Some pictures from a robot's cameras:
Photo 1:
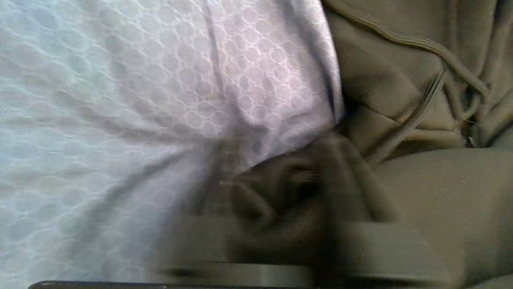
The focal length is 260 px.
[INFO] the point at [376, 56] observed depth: 117mm
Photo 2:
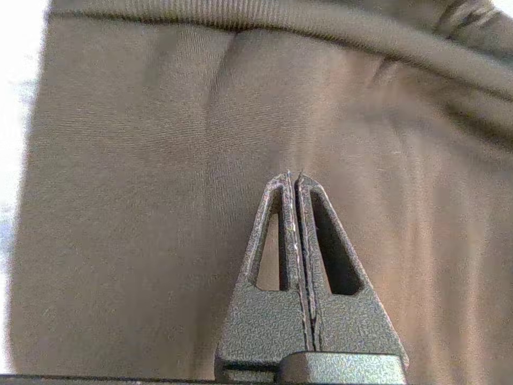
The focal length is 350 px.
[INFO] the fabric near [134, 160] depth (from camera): 178mm
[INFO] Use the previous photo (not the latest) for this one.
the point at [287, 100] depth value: 129mm
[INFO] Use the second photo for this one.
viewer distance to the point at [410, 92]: 234mm
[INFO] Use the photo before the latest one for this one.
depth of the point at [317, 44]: 130mm
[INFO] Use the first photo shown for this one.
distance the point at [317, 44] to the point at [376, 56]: 29mm
